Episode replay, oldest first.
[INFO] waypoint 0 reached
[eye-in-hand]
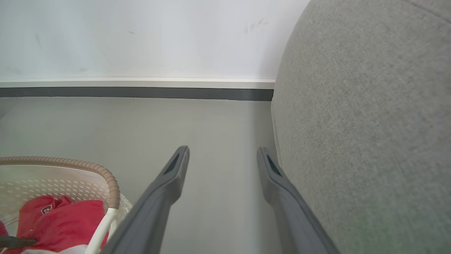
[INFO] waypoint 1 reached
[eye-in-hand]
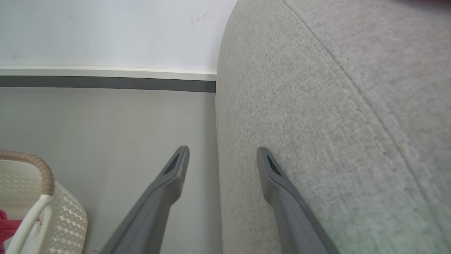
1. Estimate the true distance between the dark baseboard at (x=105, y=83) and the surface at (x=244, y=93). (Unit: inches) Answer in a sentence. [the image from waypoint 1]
The estimated distance from the surface at (x=244, y=93) to the dark baseboard at (x=105, y=83) is 20.4 inches.
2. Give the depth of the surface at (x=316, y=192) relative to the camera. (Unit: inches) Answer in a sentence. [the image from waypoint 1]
The photo places the surface at (x=316, y=192) at a depth of 2.8 inches.
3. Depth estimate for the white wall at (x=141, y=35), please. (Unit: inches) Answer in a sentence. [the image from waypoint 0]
Relative to the camera, the white wall at (x=141, y=35) sits at a depth of 16.0 inches.
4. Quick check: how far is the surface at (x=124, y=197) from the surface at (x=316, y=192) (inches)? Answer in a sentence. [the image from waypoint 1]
The surface at (x=316, y=192) lies at a distance from the surface at (x=124, y=197) of about 14.5 inches.
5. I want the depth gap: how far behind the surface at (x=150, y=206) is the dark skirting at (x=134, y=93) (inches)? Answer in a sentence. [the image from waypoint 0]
With the surface at (x=150, y=206) set to zero depth, the dark skirting at (x=134, y=93) sits at 17.9 inches.
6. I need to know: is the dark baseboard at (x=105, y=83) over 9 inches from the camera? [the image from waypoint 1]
yep
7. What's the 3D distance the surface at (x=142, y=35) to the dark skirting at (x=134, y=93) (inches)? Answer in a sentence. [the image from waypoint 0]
The estimated distance from the dark skirting at (x=134, y=93) to the surface at (x=142, y=35) is 7.0 inches.
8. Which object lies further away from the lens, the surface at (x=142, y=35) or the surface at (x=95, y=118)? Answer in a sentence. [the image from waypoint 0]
Out of the surface at (x=142, y=35) and the surface at (x=95, y=118), the one further from the camera is the surface at (x=95, y=118).
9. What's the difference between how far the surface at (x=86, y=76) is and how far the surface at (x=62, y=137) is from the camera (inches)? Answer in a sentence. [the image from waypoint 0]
Compared with the surface at (x=62, y=137), the surface at (x=86, y=76) is farther from the lens by 2.9 inches.
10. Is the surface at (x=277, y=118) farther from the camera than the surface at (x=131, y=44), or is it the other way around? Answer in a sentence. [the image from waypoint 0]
Measured from the camera, the farther of the surface at (x=277, y=118) and the surface at (x=131, y=44) is the surface at (x=131, y=44).
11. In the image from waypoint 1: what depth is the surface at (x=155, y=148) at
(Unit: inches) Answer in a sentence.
The range from the camera to the surface at (x=155, y=148) is 16.0 inches.
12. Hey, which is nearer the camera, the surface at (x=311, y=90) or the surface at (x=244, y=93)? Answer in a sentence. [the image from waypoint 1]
Checking the surface at (x=311, y=90) against the surface at (x=244, y=93), the one with less depth is the surface at (x=311, y=90).
